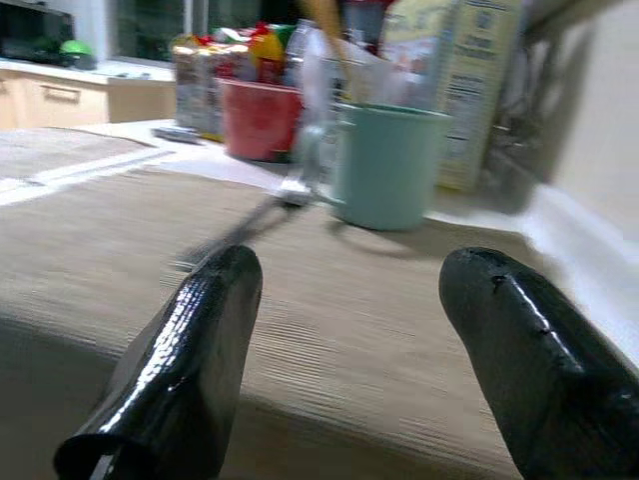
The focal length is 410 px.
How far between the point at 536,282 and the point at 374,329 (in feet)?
0.322

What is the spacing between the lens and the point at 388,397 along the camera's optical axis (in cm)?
12.9

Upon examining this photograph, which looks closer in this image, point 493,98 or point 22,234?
point 22,234

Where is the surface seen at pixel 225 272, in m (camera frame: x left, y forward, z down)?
(0.019, 0.081, 0.008)

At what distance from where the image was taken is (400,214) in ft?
0.943

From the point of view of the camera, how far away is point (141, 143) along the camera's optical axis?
478 mm

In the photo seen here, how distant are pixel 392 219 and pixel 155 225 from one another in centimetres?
15.9

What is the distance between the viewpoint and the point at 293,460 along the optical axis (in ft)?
0.411

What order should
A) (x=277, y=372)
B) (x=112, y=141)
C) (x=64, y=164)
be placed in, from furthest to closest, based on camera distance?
(x=112, y=141), (x=64, y=164), (x=277, y=372)

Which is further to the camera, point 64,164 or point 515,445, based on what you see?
point 64,164

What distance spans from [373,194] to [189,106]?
409 mm

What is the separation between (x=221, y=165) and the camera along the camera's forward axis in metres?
0.427

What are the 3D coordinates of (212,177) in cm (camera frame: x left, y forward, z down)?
(9.9, 37.2, -5.3)

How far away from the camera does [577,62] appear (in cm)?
36.0

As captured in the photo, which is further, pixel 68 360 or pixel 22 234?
pixel 22 234

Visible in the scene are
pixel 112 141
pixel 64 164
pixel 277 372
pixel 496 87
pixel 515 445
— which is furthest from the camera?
pixel 112 141

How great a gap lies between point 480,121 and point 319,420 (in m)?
0.383

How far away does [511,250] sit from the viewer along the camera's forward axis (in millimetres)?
273

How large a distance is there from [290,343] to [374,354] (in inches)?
1.25

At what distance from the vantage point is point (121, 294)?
16.8cm

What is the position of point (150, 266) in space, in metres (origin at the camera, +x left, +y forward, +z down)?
(0.082, 0.195, 0.015)

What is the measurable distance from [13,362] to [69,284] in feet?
0.114

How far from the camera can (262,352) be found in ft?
0.469
